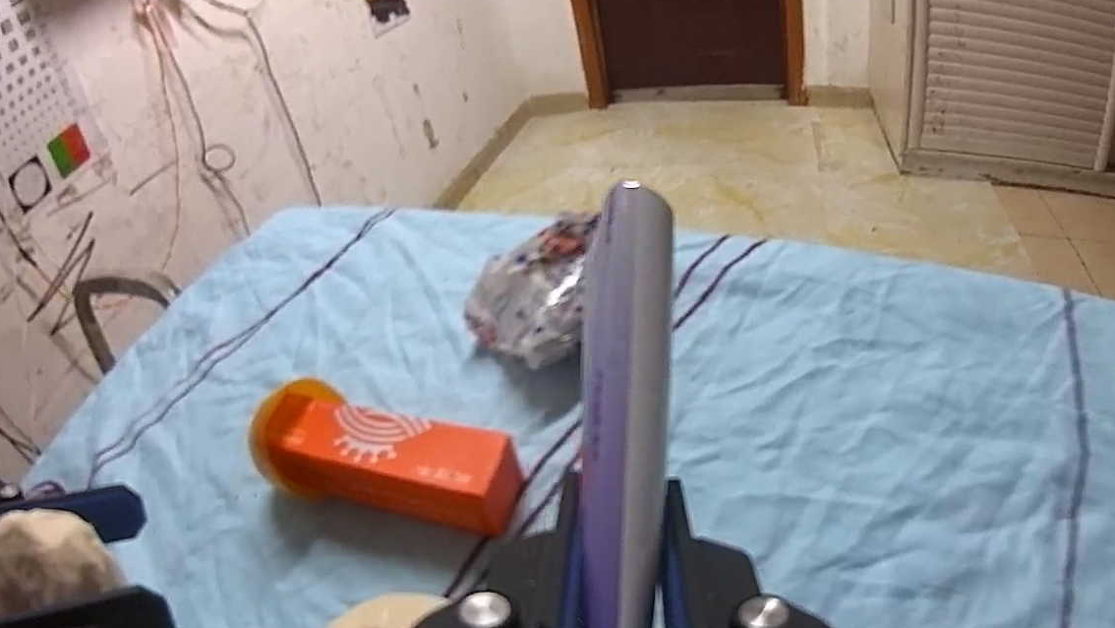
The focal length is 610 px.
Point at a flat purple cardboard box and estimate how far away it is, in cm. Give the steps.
Position in the image: (626, 481)
Opposite edges: (580, 487), (666, 489)
Size in pixels = sqrt((666 - 580)**2 + (489 - 487)**2) = 86 px
Real size ~ 1.4 cm
Depth = focal length * real size / size in pixels = 610 * 1.4 / 86 = 9.9 cm
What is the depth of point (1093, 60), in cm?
127.1
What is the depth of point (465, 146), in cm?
205.0
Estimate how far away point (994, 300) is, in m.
0.216
